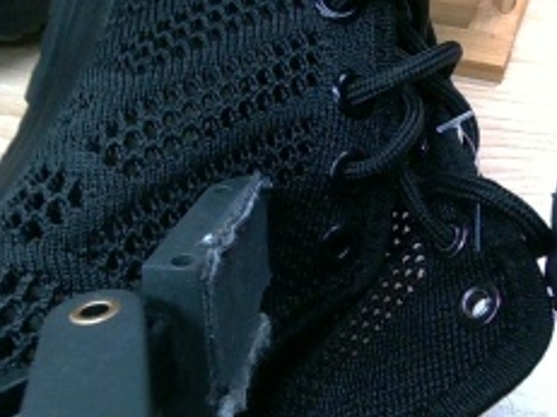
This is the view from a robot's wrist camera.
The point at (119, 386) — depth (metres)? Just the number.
0.058

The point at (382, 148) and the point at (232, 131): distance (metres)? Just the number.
0.029

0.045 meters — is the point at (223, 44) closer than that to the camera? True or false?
False.

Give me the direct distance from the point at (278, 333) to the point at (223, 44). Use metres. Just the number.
0.059

